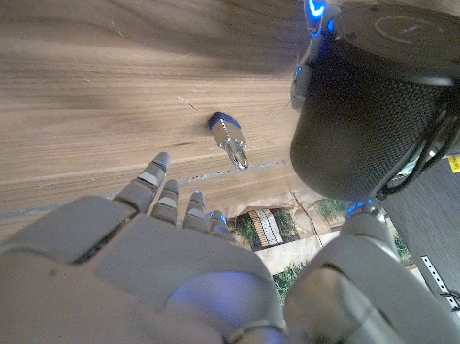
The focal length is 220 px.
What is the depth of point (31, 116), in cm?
20.1
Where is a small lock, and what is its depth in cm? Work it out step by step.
Location: (225, 127)
Endpoints: (217, 112), (245, 168)
Apparent span = √((245 − 217)² + (168 − 112)²) = 63 px
Real span ≈ 7.9 cm
Depth = focal length × real span / apparent span = 220 × 7.9 / 63 = 27.6 cm
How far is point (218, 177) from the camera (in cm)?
48.2
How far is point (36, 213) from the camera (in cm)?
34.1
